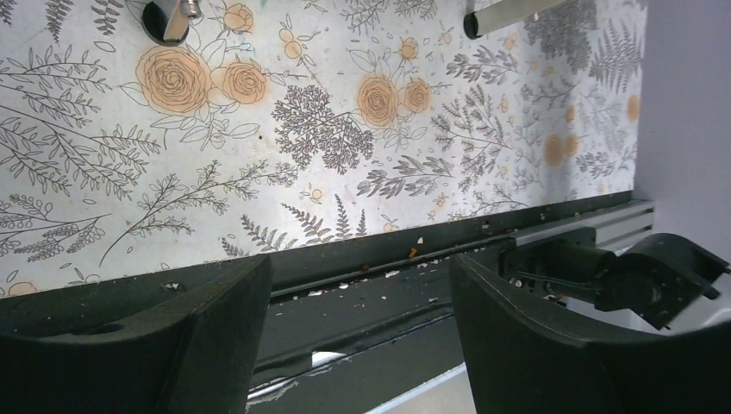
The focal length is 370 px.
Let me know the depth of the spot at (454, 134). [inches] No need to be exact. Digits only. 14
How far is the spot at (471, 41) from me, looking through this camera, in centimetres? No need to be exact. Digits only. 35
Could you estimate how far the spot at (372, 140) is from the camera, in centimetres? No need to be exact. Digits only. 30
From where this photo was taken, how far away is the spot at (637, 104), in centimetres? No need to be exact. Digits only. 55
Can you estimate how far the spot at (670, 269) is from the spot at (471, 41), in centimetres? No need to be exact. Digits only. 27
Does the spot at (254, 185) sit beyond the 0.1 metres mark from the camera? Yes.
